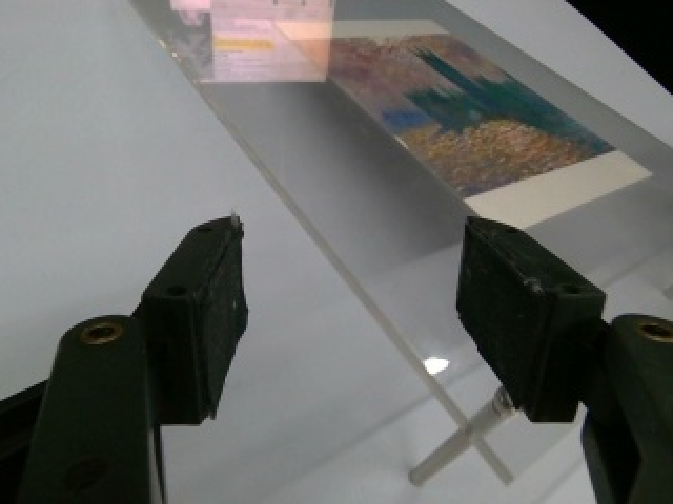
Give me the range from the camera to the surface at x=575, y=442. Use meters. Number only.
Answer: 0.205
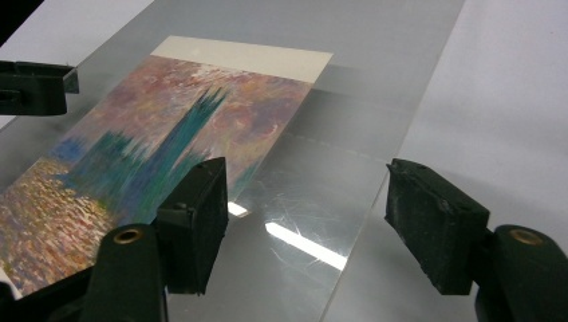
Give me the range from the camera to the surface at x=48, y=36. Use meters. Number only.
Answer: 0.356
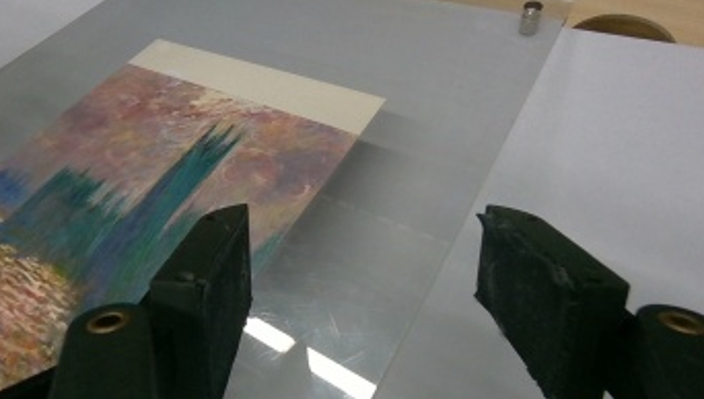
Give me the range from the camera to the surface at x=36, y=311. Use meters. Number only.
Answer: 0.131
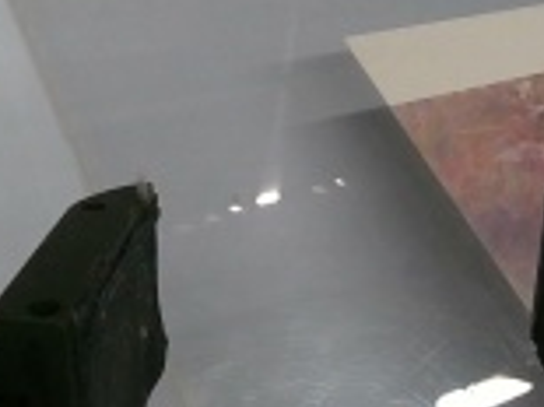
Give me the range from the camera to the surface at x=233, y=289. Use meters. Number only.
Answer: 0.167
